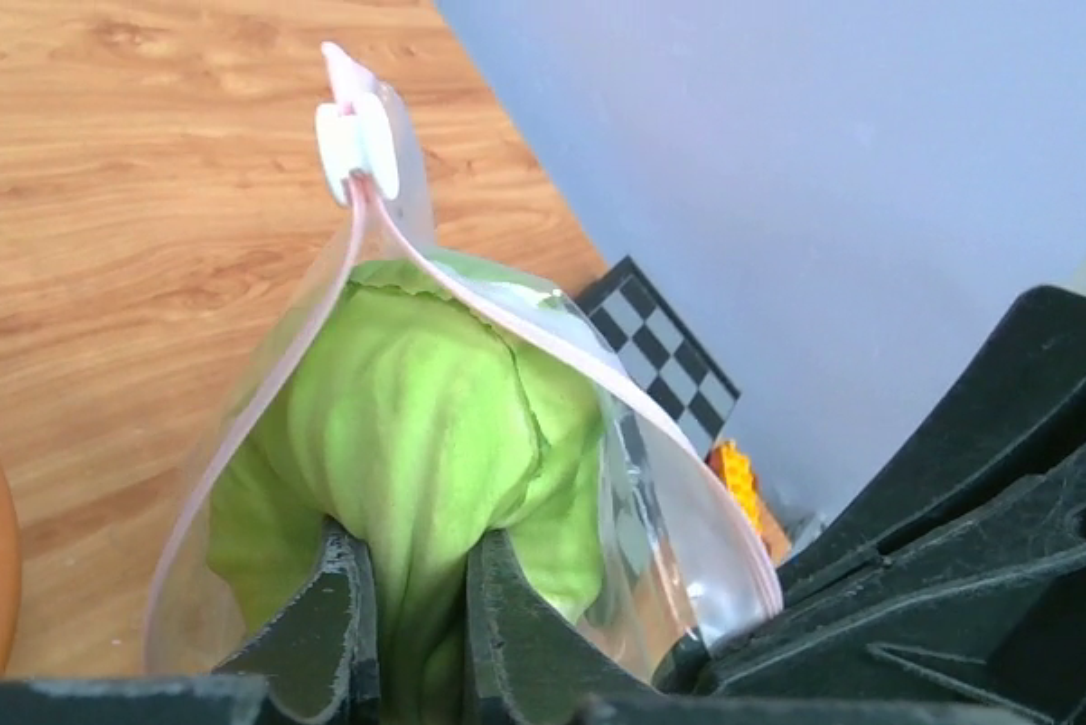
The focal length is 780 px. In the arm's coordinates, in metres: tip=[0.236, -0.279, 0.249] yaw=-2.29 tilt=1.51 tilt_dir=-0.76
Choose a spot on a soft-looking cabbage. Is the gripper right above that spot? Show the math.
Soft-looking cabbage: at (434, 398)
Spot straight below the gripper: (429, 532)
Error right in the image ≈ -0.020 m
Error up in the image ≈ 0.002 m
Image right, in the arm's axes = (cos(yaw), sin(yaw)) = (cos(-2.29), sin(-2.29)) = (-0.659, -0.752)
Image up, in the arm's axes = (-sin(yaw), cos(yaw)) = (0.752, -0.659)
Move = error right * image right + error up * image up = -0.020 * (-0.659, -0.752) + 0.002 * (0.752, -0.659) = (0.015, 0.014) m
Goal = tip + move = (0.236, -0.279) + (0.015, 0.014) = (0.251, -0.265) m
Length of the move = sqrt(0.015^2 + 0.014^2) = 0.021 m
Lined up (within 0.02 m)? 0.021 >= 0.02, so no
